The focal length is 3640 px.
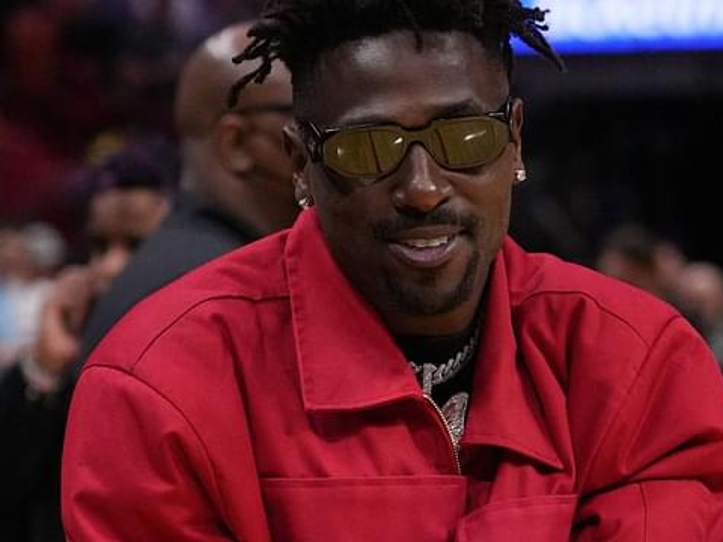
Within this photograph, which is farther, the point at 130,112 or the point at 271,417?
the point at 130,112

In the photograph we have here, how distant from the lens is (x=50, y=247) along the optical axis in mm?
19379

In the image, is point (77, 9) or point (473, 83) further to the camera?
point (77, 9)

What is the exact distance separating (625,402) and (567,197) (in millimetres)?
17719

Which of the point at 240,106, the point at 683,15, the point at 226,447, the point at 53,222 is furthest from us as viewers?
the point at 53,222

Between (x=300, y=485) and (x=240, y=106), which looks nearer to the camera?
(x=300, y=485)

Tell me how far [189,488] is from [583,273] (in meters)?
0.80

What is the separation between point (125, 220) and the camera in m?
8.10

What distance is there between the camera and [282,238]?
4.83 metres

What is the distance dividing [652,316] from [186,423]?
28.2 inches

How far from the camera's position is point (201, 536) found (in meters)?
4.23

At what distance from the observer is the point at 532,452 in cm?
444

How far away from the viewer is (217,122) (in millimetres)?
6928

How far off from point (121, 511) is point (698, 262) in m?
21.3

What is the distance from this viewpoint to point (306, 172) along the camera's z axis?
15.5ft

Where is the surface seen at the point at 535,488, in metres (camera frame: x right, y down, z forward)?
(0.21, 0.26, 4.41)

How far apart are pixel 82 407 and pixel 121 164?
13.2 feet

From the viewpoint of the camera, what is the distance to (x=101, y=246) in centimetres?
814

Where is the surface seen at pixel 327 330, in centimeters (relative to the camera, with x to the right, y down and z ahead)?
(-4, 7, 455)

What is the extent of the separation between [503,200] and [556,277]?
0.93ft

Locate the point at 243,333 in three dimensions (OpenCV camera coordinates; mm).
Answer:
(-146, 77, 4495)

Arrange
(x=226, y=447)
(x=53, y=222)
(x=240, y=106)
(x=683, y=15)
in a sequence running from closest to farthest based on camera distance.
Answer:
(x=226, y=447) → (x=240, y=106) → (x=683, y=15) → (x=53, y=222)

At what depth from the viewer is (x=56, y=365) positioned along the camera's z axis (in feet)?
23.8
